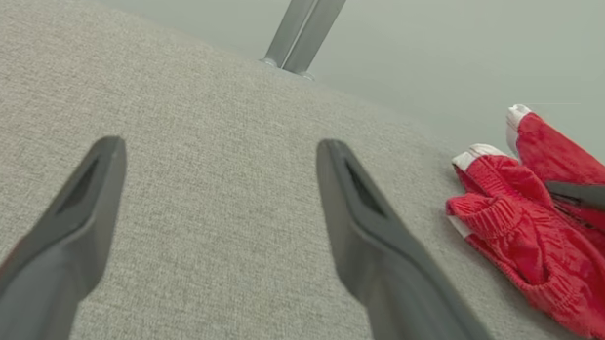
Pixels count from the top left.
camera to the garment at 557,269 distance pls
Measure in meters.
Maybe 0.307 meters.
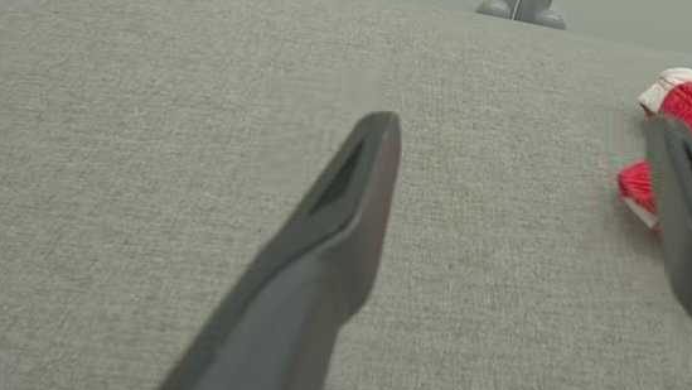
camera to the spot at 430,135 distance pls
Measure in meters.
Maybe 0.274 meters.
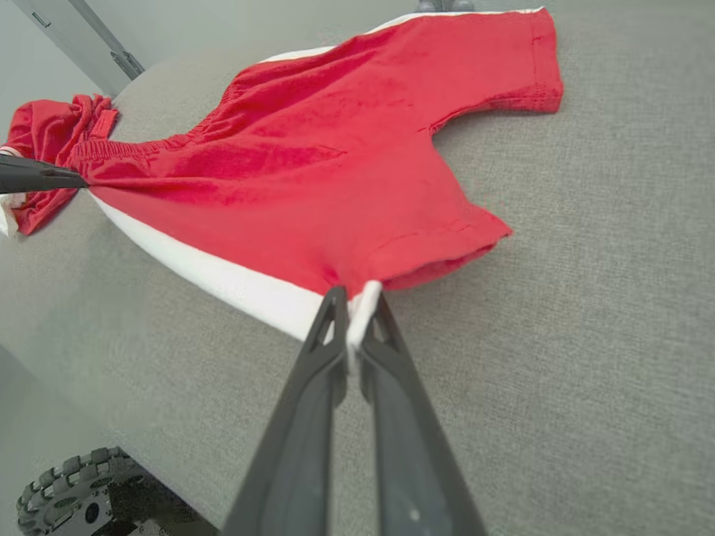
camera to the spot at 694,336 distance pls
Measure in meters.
Maybe 0.179 meters.
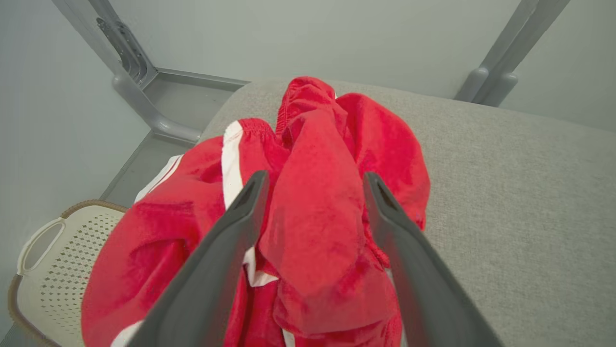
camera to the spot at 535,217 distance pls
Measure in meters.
Maybe 0.212 meters.
